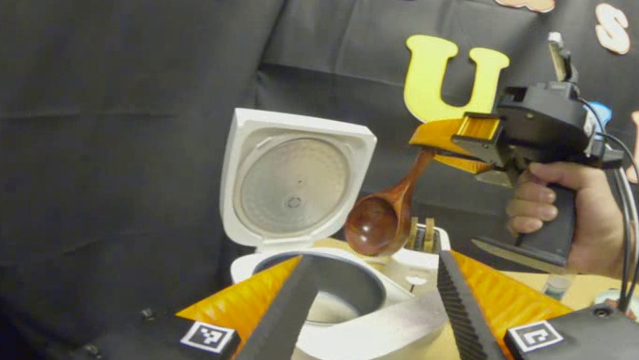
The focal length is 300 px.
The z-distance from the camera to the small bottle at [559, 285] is 497 mm.
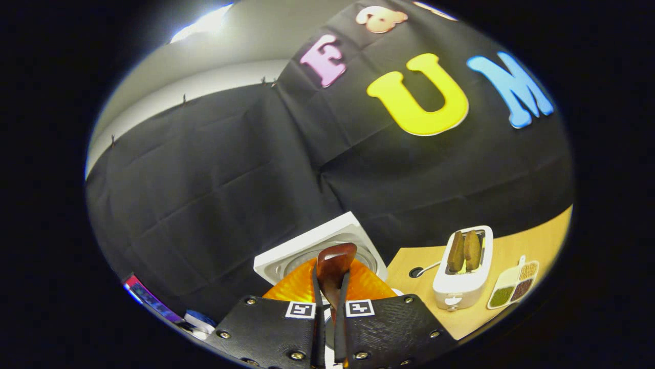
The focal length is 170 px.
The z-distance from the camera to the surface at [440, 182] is 503 mm.
